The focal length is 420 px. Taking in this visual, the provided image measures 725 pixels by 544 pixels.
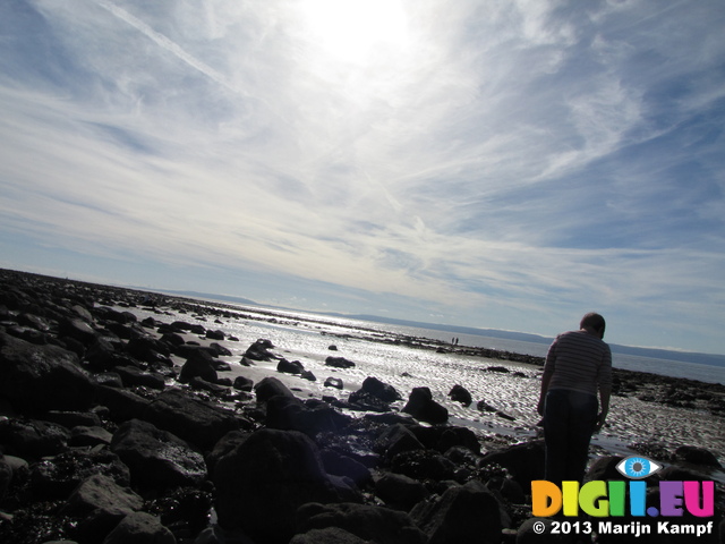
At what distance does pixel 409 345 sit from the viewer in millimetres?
67375

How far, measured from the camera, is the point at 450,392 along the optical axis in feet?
70.7

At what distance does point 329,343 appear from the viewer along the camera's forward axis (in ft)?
157

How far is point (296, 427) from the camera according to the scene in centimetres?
1012

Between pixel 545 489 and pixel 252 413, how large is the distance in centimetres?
775

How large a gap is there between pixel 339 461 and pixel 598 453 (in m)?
8.76

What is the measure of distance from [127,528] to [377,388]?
1415 cm

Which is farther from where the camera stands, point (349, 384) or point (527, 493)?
point (349, 384)

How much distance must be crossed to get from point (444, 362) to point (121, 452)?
40.7 meters

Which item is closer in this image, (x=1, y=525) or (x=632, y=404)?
(x=1, y=525)

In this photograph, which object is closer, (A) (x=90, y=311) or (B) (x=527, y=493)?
(B) (x=527, y=493)

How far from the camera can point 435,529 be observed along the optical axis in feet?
17.7

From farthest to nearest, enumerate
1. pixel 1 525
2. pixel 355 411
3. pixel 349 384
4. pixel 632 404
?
1. pixel 632 404
2. pixel 349 384
3. pixel 355 411
4. pixel 1 525

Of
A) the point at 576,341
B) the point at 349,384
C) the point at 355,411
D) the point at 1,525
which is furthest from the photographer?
the point at 349,384

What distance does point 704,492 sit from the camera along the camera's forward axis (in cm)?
674

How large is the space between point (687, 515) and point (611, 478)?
1169mm

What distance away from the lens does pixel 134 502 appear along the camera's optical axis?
18.1ft

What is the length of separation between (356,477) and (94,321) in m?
24.0

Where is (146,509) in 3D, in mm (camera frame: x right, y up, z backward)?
(-2864, -3150, -5637)

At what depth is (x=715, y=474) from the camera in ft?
37.5

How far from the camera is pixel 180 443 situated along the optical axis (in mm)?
7164

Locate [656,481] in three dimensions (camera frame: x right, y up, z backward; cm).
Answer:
(547, -389, -790)

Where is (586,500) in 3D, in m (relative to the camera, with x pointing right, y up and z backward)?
(3.21, -3.28, -6.10)
